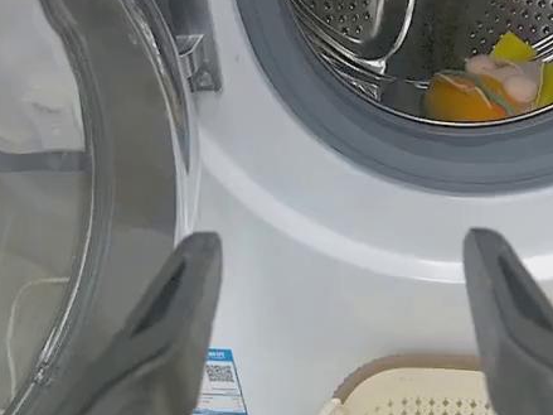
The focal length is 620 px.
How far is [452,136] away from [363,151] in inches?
3.42

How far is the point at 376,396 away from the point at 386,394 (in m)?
0.01

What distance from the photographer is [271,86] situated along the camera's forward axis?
45.4 cm

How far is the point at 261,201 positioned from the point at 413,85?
34.4 centimetres

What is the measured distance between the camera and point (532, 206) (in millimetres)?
467

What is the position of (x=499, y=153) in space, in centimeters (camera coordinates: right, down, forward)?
(17.6, -4.2, 47.0)

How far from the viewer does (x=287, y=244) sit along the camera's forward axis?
51.4 cm

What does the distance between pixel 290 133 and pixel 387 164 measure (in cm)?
7.9

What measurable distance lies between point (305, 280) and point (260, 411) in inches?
8.00

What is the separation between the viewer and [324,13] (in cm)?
79.8

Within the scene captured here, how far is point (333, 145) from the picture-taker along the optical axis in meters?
0.47

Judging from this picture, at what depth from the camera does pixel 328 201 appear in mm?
503

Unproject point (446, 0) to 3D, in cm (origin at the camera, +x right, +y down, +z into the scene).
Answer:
(21.5, -26.2, 76.2)

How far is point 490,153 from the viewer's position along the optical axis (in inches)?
18.64

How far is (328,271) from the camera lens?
1.720 ft

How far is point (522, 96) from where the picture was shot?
2.048ft

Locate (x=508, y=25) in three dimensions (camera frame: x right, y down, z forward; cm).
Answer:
(29.0, -22.8, 74.6)
